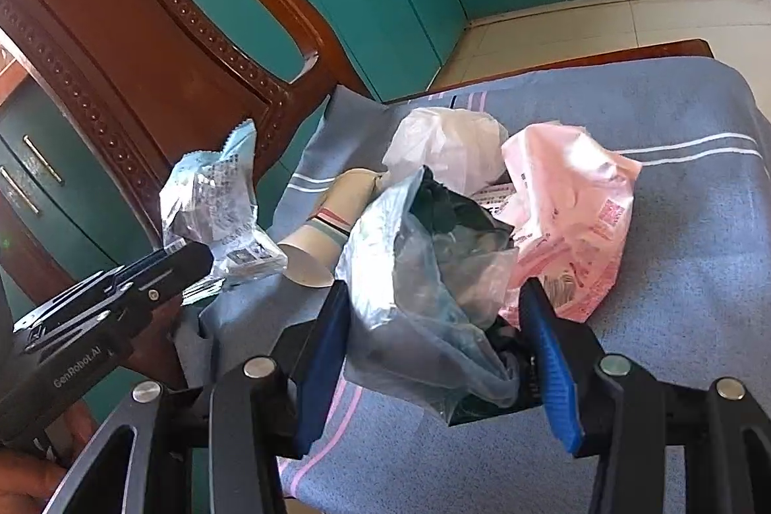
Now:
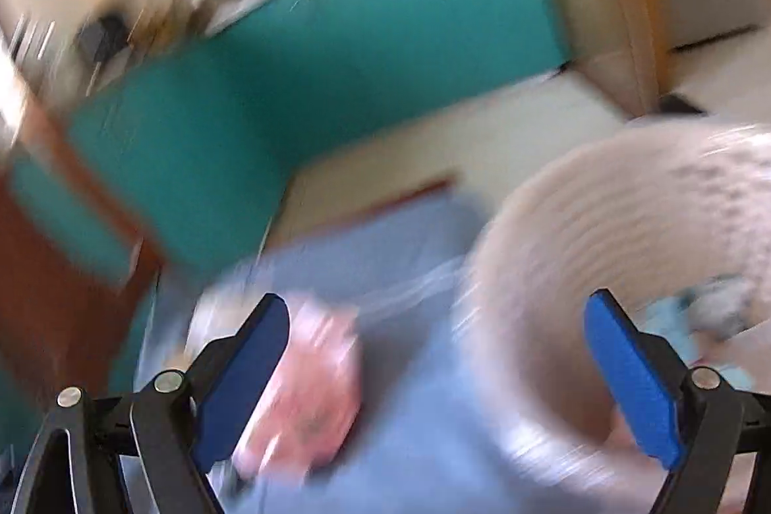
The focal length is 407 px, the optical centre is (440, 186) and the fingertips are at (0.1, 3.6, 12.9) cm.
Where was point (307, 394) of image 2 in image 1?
[577, 234]
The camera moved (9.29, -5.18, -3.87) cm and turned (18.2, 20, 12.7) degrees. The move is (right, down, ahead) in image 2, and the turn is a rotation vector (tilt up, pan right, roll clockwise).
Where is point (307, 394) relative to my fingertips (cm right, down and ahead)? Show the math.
In image 1: (577, 234)
Lens distortion: too large to triangulate
Depth ≈ 22.7 cm
Right of the camera ≈ -8.6 cm
Down from the camera ≈ 13.4 cm
Offset = (right, down, depth) - fingertips = (-8.6, 13.4, 22.7) - (0.1, 3.6, 12.9) = (-8.7, 9.8, 9.8) cm
Would closing now pinch that exact spot? no
